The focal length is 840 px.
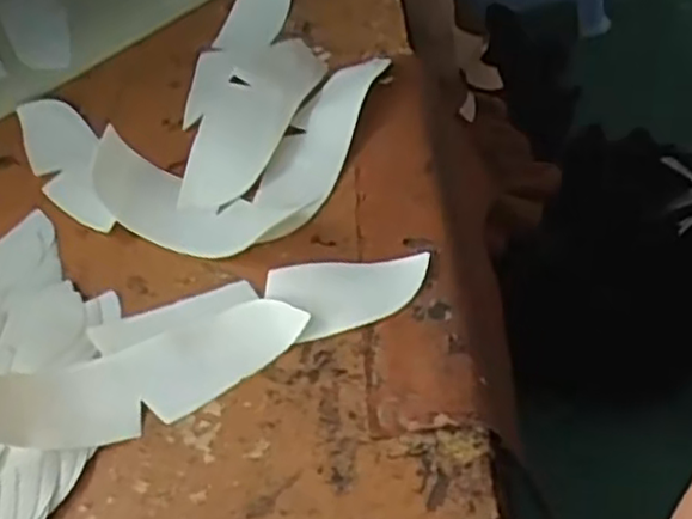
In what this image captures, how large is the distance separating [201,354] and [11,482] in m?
0.120

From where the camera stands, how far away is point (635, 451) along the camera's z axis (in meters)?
1.112

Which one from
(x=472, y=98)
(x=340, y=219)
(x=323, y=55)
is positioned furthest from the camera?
(x=472, y=98)

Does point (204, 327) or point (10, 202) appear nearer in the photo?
point (204, 327)

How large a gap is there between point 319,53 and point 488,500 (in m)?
0.410

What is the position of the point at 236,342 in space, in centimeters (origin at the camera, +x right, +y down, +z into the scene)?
(-6.4, 4.8, 48.7)

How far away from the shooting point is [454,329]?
1.518ft

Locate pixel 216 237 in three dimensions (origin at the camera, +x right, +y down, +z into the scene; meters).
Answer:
(-0.086, -0.015, 0.559)

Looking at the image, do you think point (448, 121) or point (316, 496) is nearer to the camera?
point (316, 496)

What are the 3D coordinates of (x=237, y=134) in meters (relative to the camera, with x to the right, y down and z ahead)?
(-0.076, -0.087, 0.582)

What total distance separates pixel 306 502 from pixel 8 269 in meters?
0.264

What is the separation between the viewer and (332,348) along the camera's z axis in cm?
47.6

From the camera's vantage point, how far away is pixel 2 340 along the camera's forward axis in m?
0.495

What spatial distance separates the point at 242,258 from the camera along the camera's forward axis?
0.531 metres

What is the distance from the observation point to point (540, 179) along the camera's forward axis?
126.3 centimetres

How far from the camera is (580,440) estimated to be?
112.3cm

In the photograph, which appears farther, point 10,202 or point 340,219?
point 10,202

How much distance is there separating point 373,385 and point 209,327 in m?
0.108

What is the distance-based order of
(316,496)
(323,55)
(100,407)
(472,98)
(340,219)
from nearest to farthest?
(316,496), (100,407), (340,219), (323,55), (472,98)

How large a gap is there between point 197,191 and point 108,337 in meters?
0.123

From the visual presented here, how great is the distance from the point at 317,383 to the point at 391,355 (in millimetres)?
44

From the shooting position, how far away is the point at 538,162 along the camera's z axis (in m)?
1.274

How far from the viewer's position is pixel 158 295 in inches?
20.66
